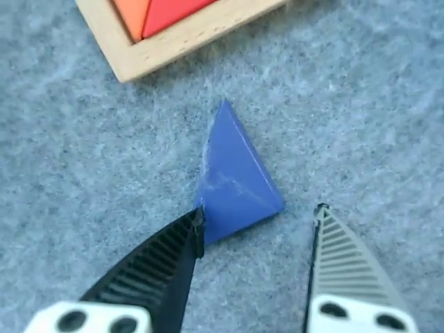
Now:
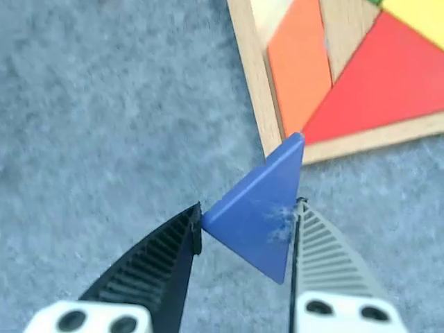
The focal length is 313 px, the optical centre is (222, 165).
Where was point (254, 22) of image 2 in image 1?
out of view
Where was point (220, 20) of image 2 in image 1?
out of view
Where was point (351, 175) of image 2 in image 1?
[253, 74]
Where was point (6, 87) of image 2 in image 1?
out of view
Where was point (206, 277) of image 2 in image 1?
[105, 261]
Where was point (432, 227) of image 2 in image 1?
[392, 130]
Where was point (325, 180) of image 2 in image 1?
[220, 90]
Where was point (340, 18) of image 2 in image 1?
out of view
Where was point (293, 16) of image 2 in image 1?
out of view
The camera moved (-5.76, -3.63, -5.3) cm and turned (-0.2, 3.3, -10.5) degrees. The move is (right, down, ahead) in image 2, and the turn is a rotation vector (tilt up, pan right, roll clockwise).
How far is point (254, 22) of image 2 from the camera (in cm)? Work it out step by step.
Same point in image 1: out of view, so can't triangulate
Depth by eye ≈ 14.3 cm
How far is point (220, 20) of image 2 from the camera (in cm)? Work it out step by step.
Same point in image 1: out of view, so can't triangulate
Depth by eye ≈ 14.9 cm
